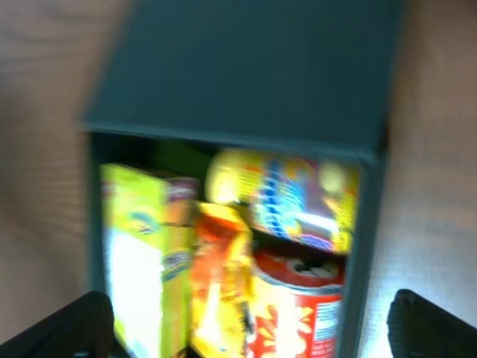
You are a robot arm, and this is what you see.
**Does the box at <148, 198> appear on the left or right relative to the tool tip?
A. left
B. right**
A

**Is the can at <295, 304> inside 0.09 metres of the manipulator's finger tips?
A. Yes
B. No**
B

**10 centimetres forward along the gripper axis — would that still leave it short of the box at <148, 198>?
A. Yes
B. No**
A

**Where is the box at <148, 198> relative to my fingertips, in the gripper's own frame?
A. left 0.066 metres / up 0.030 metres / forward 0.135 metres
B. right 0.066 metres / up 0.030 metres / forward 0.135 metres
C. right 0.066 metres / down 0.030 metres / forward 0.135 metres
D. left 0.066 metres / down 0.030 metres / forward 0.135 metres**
D

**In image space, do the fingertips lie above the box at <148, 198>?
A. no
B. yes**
A

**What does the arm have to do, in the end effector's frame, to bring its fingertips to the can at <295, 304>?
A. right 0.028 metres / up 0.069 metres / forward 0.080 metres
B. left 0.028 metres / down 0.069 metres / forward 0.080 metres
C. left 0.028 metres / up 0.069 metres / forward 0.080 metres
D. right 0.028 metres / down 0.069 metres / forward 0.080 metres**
D

